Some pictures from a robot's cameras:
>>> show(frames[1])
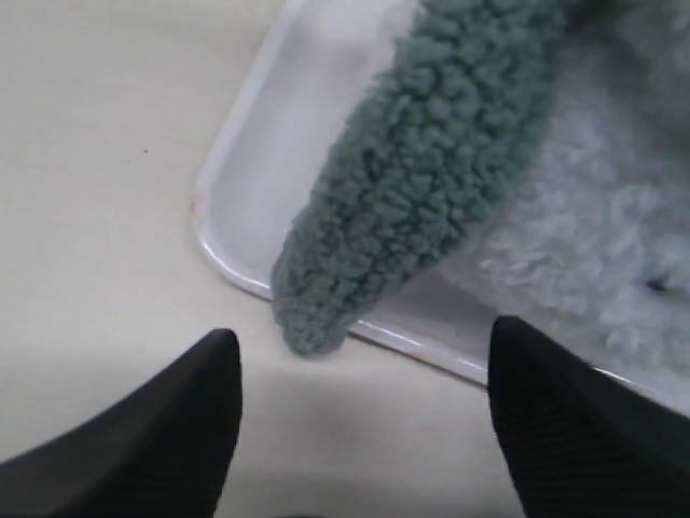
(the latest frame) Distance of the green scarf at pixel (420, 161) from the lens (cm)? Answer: Estimated at 10.1 cm.
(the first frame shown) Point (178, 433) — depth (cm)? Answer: Depth: 8.3 cm.
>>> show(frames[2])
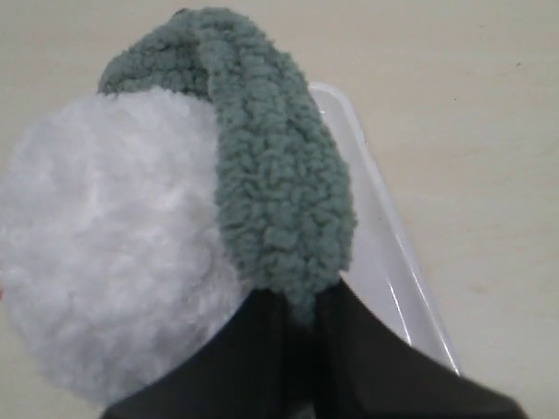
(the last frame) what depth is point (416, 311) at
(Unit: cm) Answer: 28.3 cm or so.
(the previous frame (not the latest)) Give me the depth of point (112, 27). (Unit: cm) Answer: Its depth is about 21.4 cm.
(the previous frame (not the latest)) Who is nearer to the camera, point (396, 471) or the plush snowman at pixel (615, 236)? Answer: Pretty sure it's the plush snowman at pixel (615, 236).
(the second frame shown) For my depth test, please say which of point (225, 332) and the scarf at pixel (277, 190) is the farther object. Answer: It's the scarf at pixel (277, 190).
